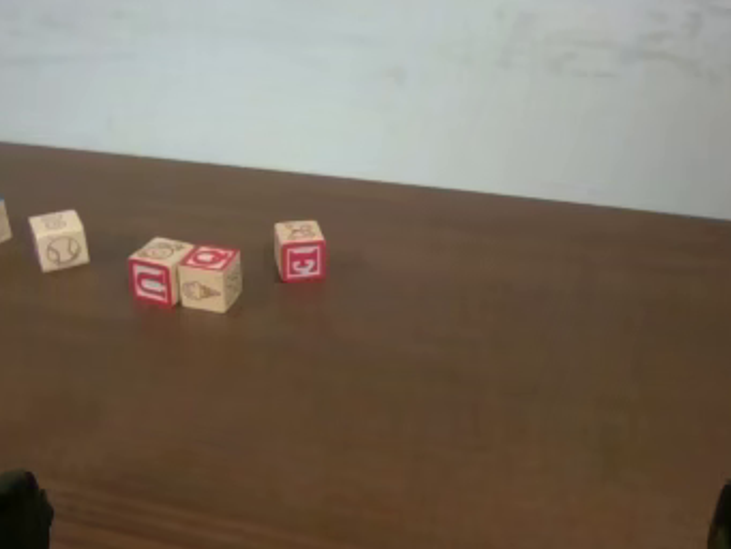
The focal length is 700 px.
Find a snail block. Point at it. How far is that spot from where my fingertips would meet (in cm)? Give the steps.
Where the fingertips would meet: at (373, 510), depth ≈ 9.5 cm
Snail block: at (61, 234), depth ≈ 46.2 cm
Forward = object depth - fingertip depth = 46.2 - 9.5 = 36.7 cm
Right of the fingertips ≈ -20.9 cm
Down from the fingertips ≈ -4.8 cm
Distance = sqrt(forward^2 + right^2 + down^2) = sqrt(36.7^2 + (-20.9)^2 + (-4.8)^2) = 42.5 cm
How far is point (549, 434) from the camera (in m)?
0.359
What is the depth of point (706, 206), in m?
0.600
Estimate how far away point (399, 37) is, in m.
0.571
